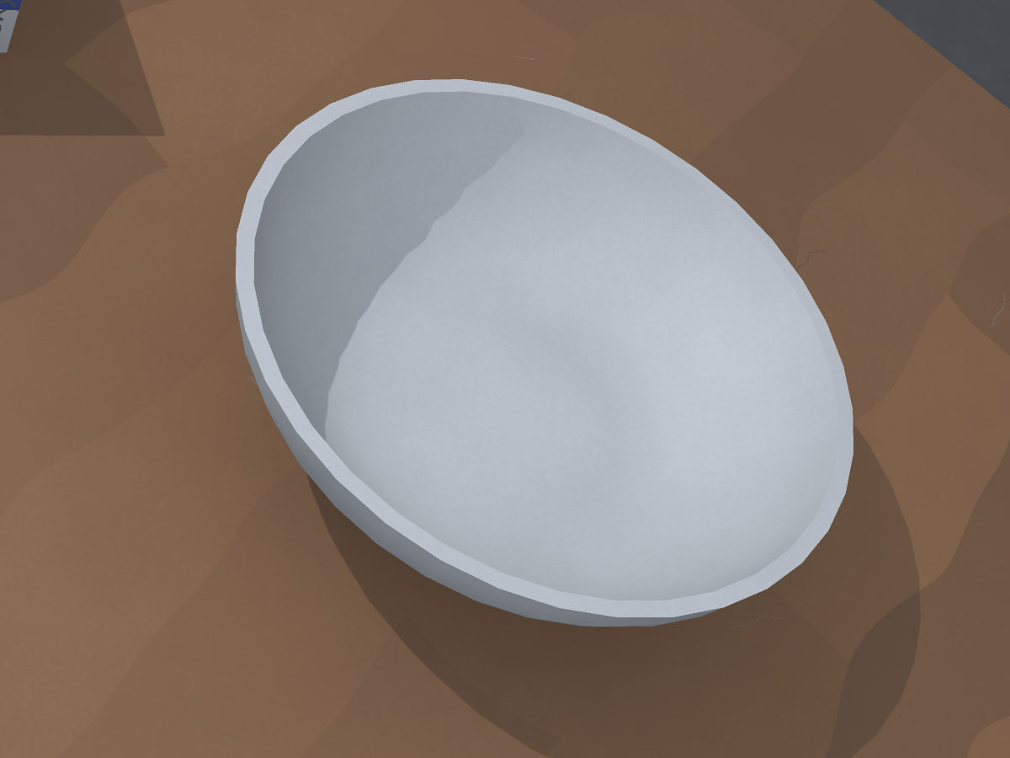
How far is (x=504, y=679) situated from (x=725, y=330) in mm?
85

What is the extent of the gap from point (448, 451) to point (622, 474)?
0.109 feet

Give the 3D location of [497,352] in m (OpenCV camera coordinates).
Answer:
(-0.001, -0.005, 0.368)

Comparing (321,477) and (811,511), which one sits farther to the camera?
(811,511)

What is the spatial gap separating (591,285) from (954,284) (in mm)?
98

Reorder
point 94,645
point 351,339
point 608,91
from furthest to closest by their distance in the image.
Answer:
point 608,91 > point 351,339 > point 94,645

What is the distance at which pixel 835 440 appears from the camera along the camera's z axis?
0.352 m

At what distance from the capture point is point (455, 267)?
0.376 metres

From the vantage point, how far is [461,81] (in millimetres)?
370

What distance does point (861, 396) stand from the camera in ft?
1.331

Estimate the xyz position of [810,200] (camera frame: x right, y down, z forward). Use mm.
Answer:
(66, -38, 437)

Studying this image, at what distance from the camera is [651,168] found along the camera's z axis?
0.380 metres

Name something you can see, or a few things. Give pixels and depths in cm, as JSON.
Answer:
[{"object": "bowl", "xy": [539, 354], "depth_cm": 37.2}]

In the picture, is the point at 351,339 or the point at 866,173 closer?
the point at 351,339

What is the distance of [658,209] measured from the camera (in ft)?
1.255

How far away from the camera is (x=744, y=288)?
0.378m

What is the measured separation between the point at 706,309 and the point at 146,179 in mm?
105

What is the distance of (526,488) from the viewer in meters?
0.352
